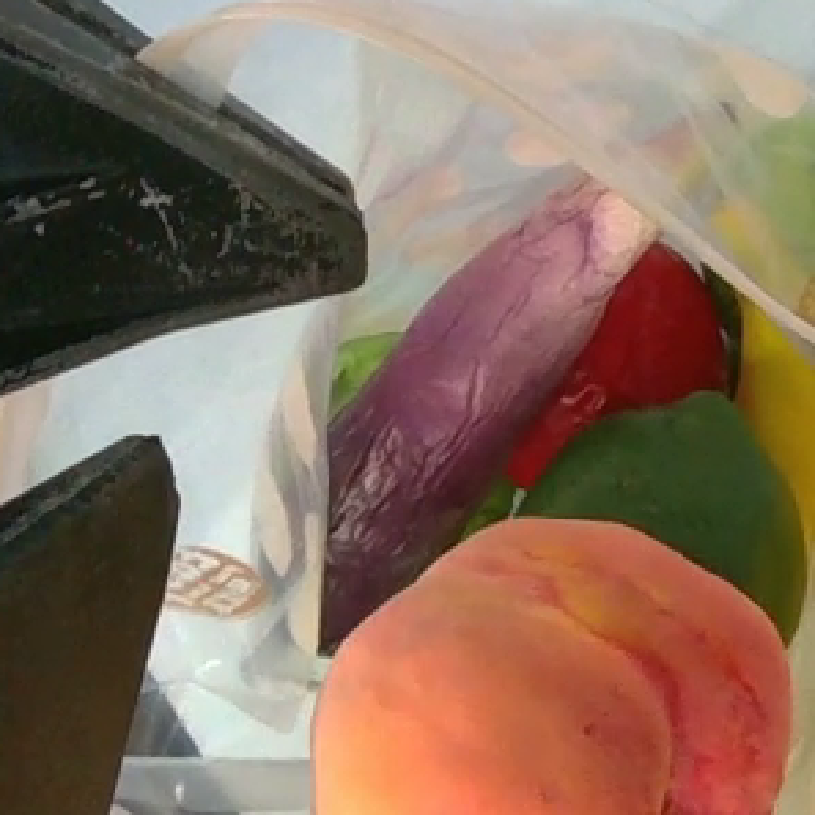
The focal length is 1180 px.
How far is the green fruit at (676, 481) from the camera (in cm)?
24.9
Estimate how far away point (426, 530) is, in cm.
26.2
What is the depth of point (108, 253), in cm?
14.6
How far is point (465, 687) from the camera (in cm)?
17.2
